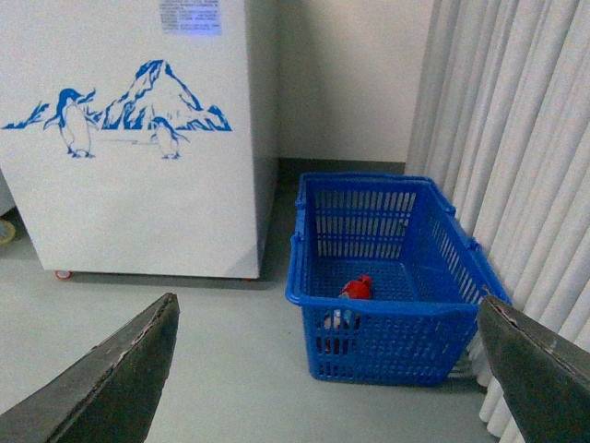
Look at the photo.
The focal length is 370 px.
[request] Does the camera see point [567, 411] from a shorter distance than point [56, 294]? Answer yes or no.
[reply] yes
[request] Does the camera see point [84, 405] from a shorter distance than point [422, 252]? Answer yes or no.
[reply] yes
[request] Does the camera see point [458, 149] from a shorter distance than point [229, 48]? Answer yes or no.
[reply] no
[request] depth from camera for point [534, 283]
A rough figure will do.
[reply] 51 cm
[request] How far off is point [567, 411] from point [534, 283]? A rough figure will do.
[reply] 52 cm
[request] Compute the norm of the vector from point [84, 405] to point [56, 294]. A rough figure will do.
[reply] 98 cm
